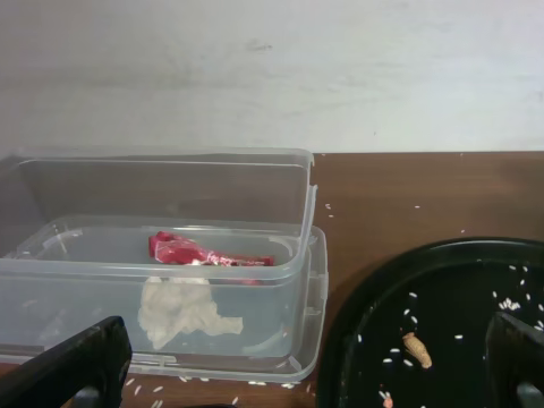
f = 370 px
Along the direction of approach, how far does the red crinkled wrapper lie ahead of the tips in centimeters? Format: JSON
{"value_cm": 23.5}

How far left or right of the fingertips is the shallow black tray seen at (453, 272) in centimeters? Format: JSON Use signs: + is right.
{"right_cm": 14.3}

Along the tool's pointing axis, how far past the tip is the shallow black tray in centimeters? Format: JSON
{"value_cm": 22.7}

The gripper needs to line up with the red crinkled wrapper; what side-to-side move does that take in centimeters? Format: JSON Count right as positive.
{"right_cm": -13.3}

